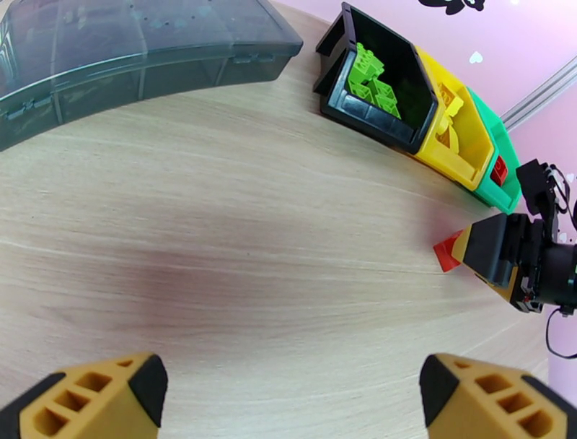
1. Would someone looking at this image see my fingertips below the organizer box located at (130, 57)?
Yes.
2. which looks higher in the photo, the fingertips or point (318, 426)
The fingertips.
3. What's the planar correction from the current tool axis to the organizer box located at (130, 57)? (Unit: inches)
4.4 in to the left; 4.5 in up.
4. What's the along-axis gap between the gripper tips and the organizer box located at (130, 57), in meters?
Approx. 0.140 m.
